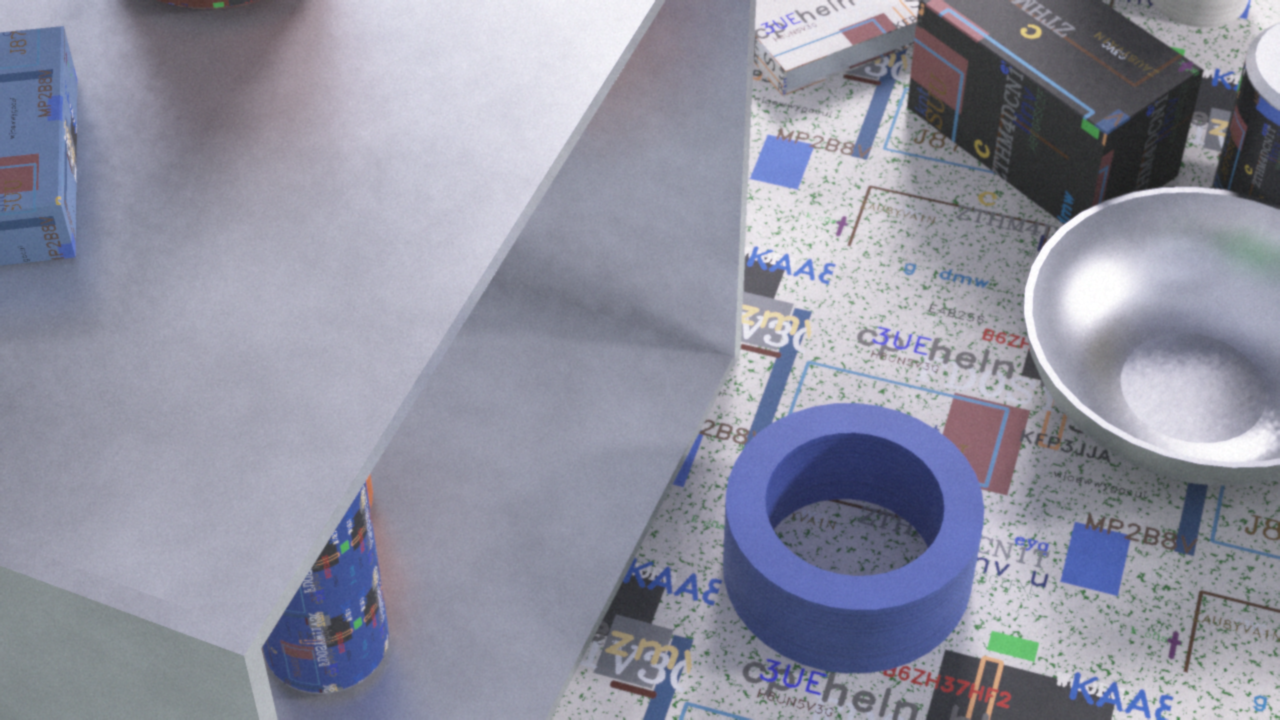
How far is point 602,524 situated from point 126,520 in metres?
0.389

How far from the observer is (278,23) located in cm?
80.1

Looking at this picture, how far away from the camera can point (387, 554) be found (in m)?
1.018

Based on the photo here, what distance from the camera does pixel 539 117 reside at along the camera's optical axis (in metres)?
0.770

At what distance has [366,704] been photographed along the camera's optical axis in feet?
3.177

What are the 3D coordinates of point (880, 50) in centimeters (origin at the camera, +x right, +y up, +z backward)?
(12.8, 16.4, -123.5)

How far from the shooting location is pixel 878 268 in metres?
1.138

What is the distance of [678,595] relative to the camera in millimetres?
1013

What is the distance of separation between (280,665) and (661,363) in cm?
23.9

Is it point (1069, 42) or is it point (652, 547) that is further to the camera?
point (1069, 42)

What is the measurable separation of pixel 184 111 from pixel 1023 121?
501 millimetres

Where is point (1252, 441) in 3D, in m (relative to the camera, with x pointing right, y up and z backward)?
(0.280, -0.037, -1.061)

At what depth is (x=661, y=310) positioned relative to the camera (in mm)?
1089

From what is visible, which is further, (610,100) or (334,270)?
(610,100)

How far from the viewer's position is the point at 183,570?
652 mm

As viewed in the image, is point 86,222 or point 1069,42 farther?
point 1069,42

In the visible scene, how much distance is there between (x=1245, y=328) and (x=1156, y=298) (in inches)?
1.72
